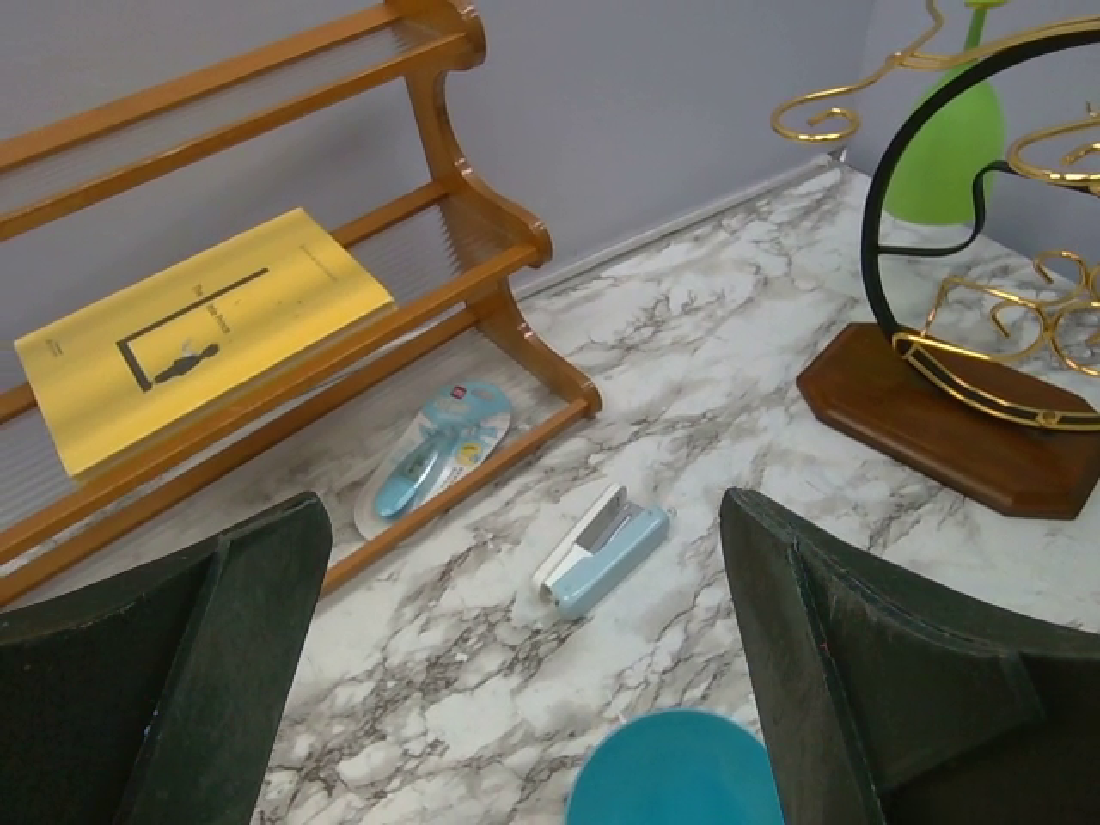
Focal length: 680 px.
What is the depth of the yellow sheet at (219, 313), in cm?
42.6
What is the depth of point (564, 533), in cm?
50.5
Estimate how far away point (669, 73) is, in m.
0.649
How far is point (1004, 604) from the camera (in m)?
0.432
